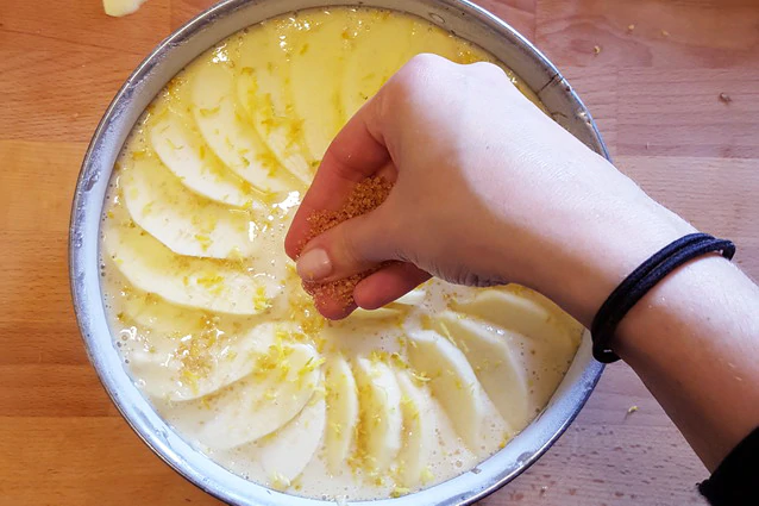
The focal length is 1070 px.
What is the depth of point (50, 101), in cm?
53.8
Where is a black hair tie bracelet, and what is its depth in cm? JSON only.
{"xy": [646, 283], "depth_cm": 38.7}
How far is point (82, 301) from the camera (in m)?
0.49
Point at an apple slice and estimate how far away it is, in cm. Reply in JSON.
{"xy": [187, 276], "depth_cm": 50.7}
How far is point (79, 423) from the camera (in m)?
0.53
